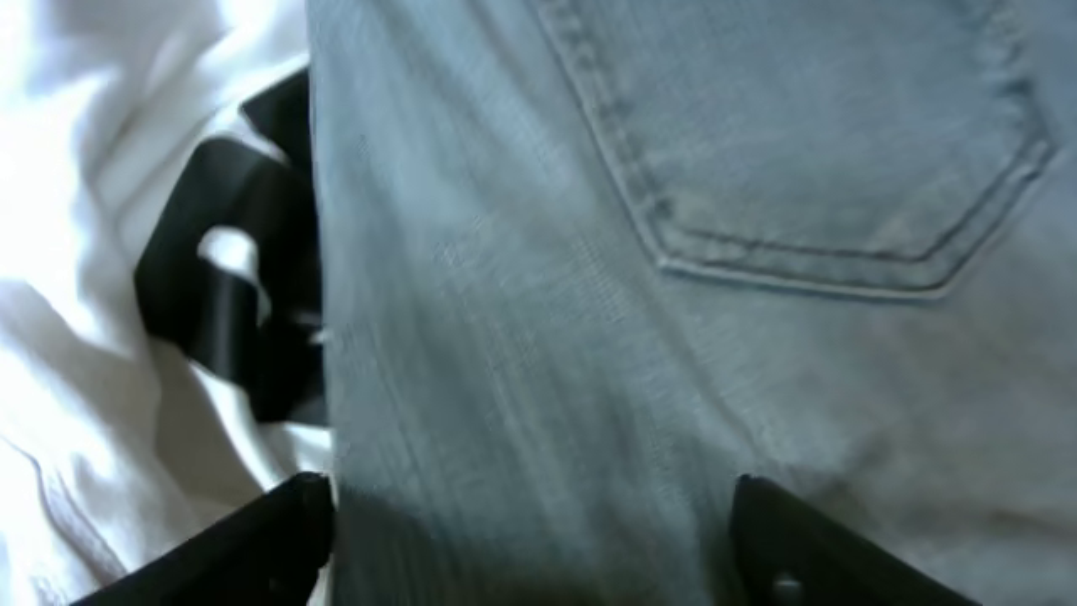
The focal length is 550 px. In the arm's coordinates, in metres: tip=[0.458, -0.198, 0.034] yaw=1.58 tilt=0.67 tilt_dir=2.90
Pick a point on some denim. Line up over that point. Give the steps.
Denim: pixel (697, 211)
Spot straight below the gripper: (512, 486)
Offset right in the picture ≈ 0.049 m
Offset up in the picture ≈ 0.067 m
Picture right, in the arm's axes = (cos(yaw), sin(yaw)) = (cos(1.58), sin(1.58)) = (-0.009, 1.000)
Picture up, in the arm's axes = (-sin(yaw), cos(yaw)) = (-1.000, -0.009)
Move = offset right × picture right + offset up × picture up = 0.049 × (-0.009, 1.000) + 0.067 × (-1.000, -0.009) = (-0.067, 0.048) m
Goal = tip + move = (0.458, -0.198) + (-0.067, 0.048) = (0.391, -0.150) m
Length of the move = √((-0.067)² + 0.048²) = 0.082 m
Lined up already (within 0.02 m)? 0.082 ≥ 0.02, so no
